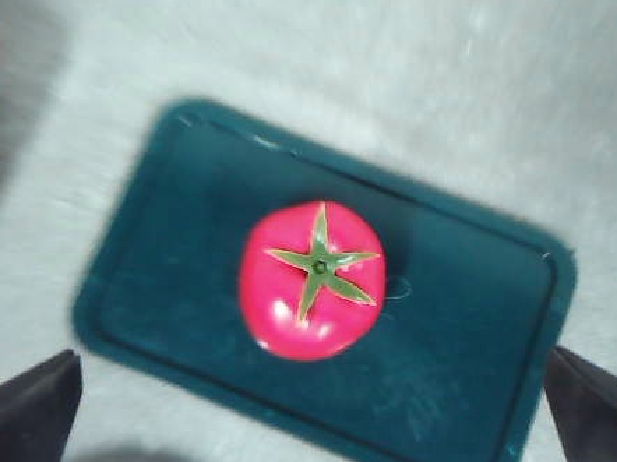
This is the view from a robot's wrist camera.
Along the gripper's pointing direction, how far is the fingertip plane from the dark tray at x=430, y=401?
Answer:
7.5 in.
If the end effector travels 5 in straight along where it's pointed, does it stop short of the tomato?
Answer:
Yes.
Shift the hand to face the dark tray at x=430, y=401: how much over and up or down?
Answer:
2.6 in right, 6.1 in down.
